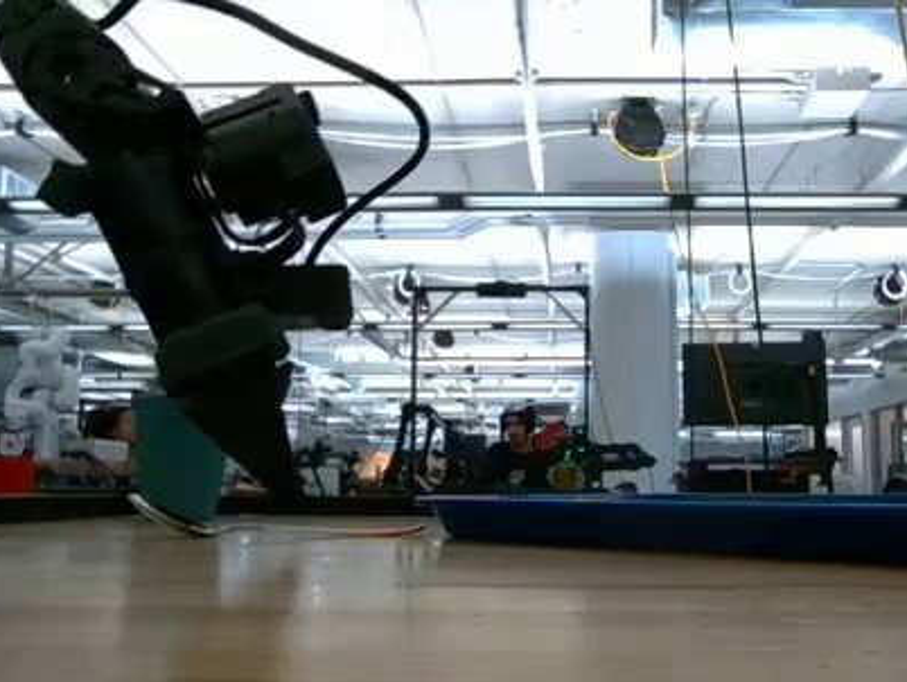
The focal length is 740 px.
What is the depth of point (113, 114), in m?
0.393
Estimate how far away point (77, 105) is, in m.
0.387
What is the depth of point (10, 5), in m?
0.397
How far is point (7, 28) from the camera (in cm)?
39.0
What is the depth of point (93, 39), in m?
0.391
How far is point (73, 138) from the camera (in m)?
0.403
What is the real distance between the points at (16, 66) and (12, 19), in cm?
3.4
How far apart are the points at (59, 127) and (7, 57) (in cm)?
4.0
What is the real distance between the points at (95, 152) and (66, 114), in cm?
3.0
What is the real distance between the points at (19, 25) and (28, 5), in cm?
1.8
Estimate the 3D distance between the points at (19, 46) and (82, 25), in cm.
3.3
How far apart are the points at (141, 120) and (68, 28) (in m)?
0.053
